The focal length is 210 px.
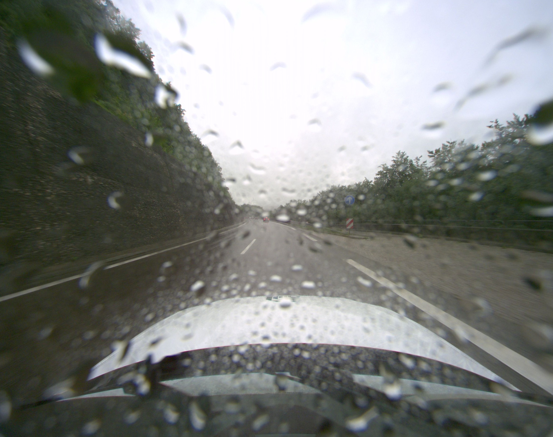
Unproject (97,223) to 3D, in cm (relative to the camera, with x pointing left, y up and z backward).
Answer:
(741, -24, -840)

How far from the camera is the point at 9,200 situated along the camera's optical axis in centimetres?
579

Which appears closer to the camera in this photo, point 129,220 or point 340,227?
point 129,220

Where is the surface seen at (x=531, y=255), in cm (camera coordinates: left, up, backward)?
(-927, -139, -765)

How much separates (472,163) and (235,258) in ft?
95.6

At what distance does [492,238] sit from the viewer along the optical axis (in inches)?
435

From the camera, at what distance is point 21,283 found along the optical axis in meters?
5.00

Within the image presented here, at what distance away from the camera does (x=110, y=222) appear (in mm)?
9082

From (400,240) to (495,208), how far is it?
8019 millimetres

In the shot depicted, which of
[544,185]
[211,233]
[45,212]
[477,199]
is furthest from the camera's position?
[211,233]

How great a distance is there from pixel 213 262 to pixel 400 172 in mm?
41100

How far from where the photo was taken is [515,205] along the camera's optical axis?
42.7 ft

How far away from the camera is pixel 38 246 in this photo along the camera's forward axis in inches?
243

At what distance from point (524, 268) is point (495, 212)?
13.0 metres

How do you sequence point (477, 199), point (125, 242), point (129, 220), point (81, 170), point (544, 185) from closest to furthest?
point (81, 170)
point (125, 242)
point (129, 220)
point (544, 185)
point (477, 199)

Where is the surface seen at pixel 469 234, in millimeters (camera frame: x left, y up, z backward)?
(-11304, -996, -12342)

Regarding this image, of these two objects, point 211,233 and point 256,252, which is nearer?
point 256,252

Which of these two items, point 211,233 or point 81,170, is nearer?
point 81,170

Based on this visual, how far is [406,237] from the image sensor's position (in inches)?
600

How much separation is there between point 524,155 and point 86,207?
2411 cm

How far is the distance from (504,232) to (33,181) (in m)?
19.6

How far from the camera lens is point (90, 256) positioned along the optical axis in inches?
302

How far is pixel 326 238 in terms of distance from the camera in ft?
52.9
